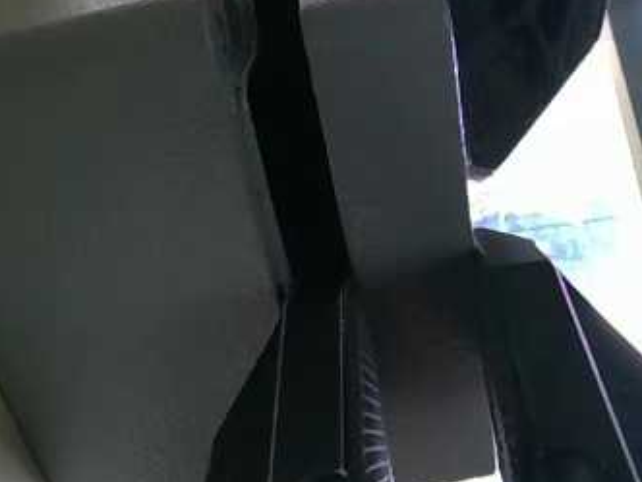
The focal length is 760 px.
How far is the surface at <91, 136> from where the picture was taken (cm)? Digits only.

8.1

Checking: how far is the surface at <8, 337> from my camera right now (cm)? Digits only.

9.6

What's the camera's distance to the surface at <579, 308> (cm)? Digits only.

7.8

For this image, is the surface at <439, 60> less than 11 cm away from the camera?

Yes.

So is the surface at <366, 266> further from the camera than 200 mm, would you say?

No.

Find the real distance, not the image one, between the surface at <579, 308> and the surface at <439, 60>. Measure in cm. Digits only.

2.9

